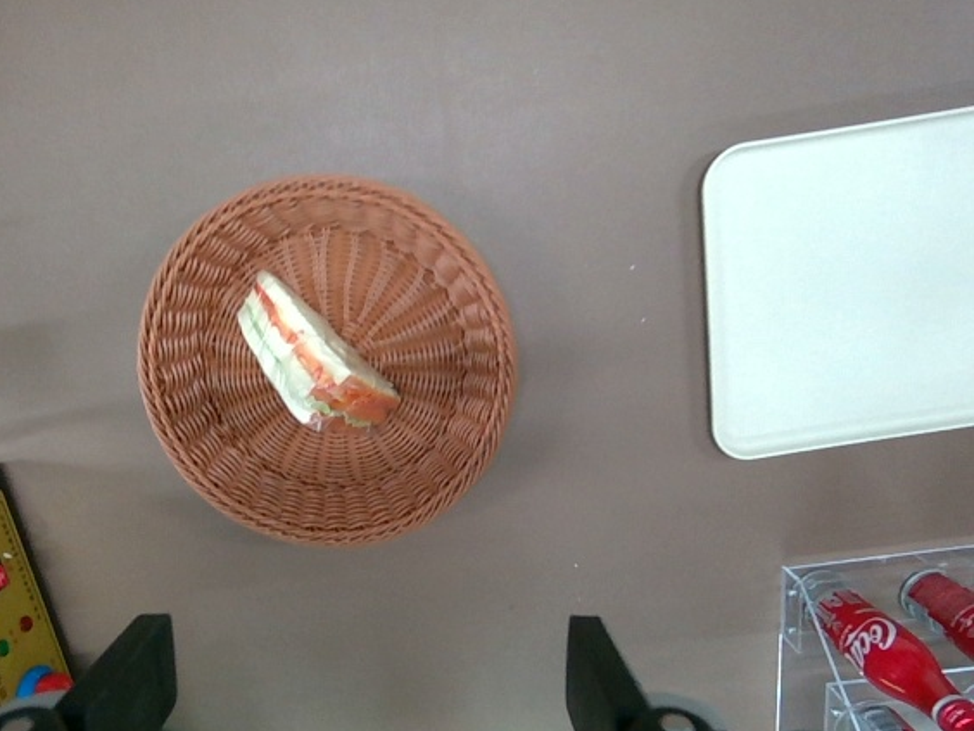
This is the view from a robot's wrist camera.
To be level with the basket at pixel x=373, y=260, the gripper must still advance 15.8 in.
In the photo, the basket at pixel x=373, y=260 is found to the left of the gripper.
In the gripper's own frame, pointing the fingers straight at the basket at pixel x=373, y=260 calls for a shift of 1.1 in left and 4.3 in up.
